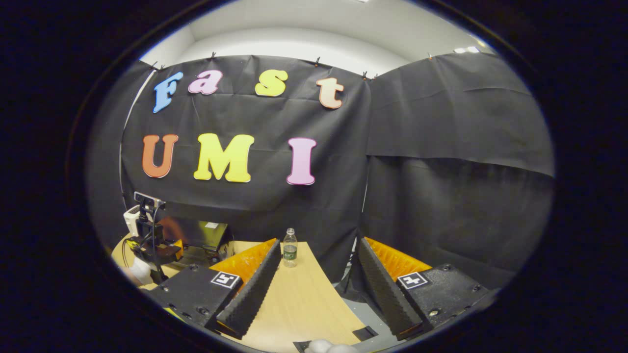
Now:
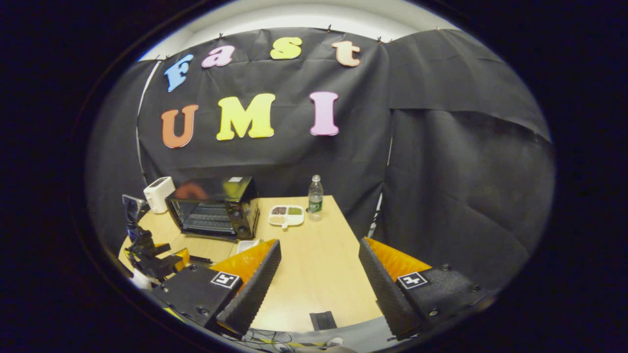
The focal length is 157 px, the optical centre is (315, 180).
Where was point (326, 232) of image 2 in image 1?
[301, 276]
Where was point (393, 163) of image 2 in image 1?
[367, 209]
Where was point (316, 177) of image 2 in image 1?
[290, 230]
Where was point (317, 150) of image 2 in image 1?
[293, 198]
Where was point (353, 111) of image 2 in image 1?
[330, 158]
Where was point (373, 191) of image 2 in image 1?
[347, 237]
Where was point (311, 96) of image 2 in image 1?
[289, 142]
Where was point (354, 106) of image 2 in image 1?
[332, 152]
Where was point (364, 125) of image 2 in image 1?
[340, 172]
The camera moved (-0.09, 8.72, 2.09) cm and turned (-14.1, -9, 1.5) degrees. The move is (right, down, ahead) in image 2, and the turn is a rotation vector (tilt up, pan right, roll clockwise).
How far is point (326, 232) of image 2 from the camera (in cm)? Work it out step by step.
Same point in image 1: (301, 276)
Lens distortion: too large to triangulate
Depth ≈ 59.2 cm
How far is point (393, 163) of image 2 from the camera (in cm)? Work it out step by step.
Same point in image 1: (367, 209)
Lens distortion: too large to triangulate
Depth ≈ 90.9 cm
